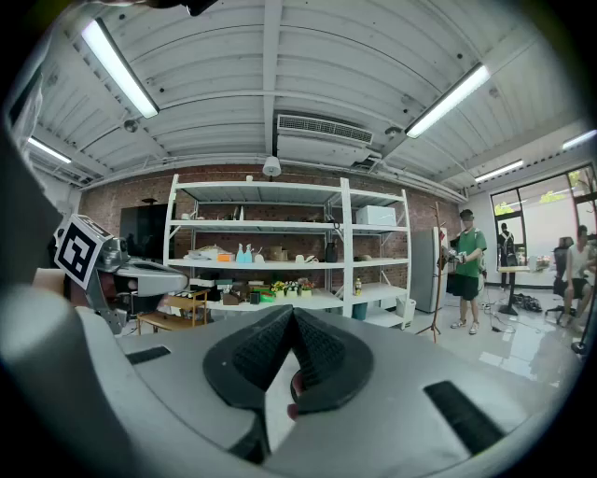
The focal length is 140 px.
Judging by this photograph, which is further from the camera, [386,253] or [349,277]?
[386,253]

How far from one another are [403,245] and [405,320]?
1.449m

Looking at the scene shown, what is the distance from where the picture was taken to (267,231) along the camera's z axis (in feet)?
6.381

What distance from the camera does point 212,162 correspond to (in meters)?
1.915

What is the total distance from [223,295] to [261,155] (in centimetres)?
195.2

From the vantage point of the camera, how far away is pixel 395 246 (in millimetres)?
2338

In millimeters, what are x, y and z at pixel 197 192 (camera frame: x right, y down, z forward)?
(-1228, -578, 1504)

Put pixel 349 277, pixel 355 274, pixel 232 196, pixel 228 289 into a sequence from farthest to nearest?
pixel 355 274, pixel 232 196, pixel 349 277, pixel 228 289

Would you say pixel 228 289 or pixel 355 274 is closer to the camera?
pixel 228 289

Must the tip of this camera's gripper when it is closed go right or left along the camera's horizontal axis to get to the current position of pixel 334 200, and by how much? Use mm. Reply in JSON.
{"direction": "right", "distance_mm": 557}

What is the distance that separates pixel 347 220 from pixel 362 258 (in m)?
0.484

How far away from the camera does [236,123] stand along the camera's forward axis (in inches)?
61.30

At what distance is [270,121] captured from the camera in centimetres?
137.9

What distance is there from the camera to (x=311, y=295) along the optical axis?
1.640 metres

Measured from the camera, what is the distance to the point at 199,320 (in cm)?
131.8

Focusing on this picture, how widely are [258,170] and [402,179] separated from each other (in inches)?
102.29

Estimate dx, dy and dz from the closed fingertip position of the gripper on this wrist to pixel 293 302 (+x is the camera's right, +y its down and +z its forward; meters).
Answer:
(-0.020, 0.627, 1.320)

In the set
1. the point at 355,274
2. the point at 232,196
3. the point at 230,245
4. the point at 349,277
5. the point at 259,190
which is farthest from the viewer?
the point at 355,274

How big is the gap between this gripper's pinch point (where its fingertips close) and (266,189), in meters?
1.633

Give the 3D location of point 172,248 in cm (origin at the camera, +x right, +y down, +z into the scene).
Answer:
(-150.2, 11.7, 138.8)

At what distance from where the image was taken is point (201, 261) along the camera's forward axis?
4.157 ft

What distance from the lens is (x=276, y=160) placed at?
4.887 ft

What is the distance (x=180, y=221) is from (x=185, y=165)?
4.547ft

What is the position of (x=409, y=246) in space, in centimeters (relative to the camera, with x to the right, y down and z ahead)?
(155.4, 9.4, 161.7)

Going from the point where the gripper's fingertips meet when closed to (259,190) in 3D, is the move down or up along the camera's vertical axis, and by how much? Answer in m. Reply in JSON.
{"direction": "up", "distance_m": 0.624}

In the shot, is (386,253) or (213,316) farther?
(386,253)

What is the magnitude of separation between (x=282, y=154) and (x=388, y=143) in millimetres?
1738
